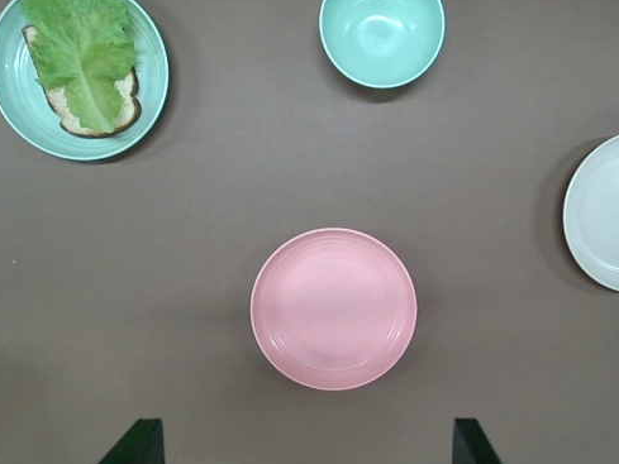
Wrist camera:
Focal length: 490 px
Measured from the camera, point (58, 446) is 63.3 centimeters away.
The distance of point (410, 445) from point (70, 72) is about 60.1 centimeters.
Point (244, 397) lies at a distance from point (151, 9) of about 47.9 centimeters.
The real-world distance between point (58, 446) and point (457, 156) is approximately 61.9 centimeters.
